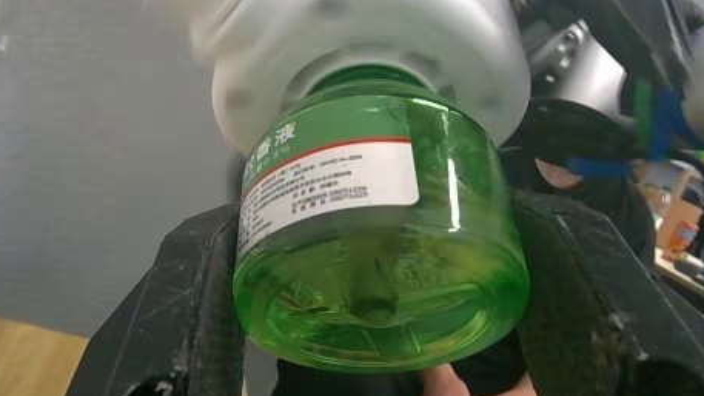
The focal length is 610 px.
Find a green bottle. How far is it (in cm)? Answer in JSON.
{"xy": [376, 227], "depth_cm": 7.4}
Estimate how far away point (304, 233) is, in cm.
7.7
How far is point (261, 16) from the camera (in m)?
0.103
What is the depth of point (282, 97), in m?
0.111
